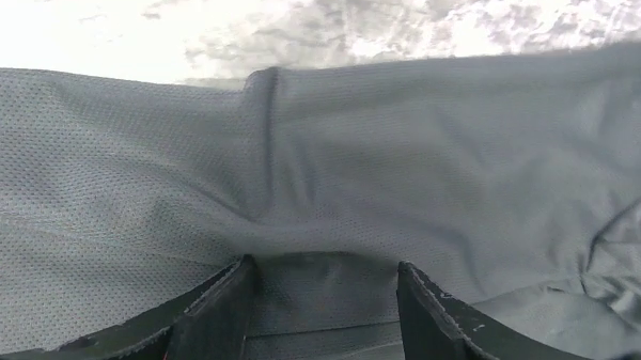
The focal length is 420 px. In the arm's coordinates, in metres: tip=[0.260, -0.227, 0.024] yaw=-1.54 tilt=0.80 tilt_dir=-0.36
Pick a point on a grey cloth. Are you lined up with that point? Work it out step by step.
Grey cloth: pixel (520, 176)
Spot straight below the gripper: (315, 262)
Gap right in the image: about 0.092 m
Gap up in the image: about 0.032 m
Image right, in the arm's axes = (cos(yaw), sin(yaw)) = (cos(-1.54), sin(-1.54)) = (0.031, -1.000)
Image up, in the arm's axes = (-sin(yaw), cos(yaw)) = (1.000, 0.031)
Move = gap right * image right + gap up * image up = 0.092 * (0.031, -1.000) + 0.032 * (1.000, 0.031) = (0.035, -0.091) m
Target = tip + move = (0.260, -0.227) + (0.035, -0.091) = (0.295, -0.318) m
Length of the move = sqrt(0.035^2 + (-0.091)^2) = 0.097 m
Lined up (within 0.02 m)? 0.097 >= 0.02, so no
